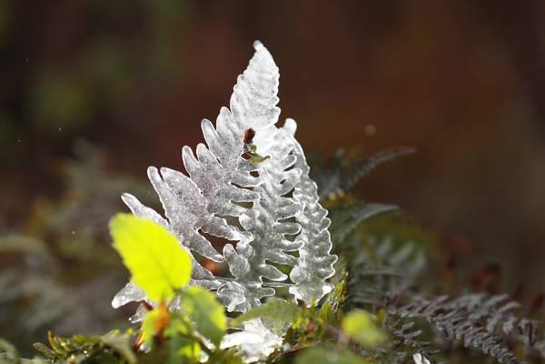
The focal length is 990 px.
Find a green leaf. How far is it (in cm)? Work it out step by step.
Pixel: (151, 256)
Edges: (116, 215), (178, 288)
Span in the image = √((178 − 116)² + (288 − 215)²) = 96 px
Physical span ≈ 2.7 cm
Distance = focal length × physical span / span in the image = 990 × 2.7 / 96 = 27.8 cm
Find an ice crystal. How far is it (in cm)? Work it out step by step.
Pixel: (246, 200)
Edges: (252, 307), (254, 45)
Span in the image = √((254 − 252)² + (307 − 45)²) = 262 px
Physical span ≈ 8.5 cm
Distance = focal length × physical span / span in the image = 990 × 8.5 / 262 = 32.1 cm
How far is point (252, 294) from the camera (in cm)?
32.2
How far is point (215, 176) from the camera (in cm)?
32.4
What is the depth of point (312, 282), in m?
0.319
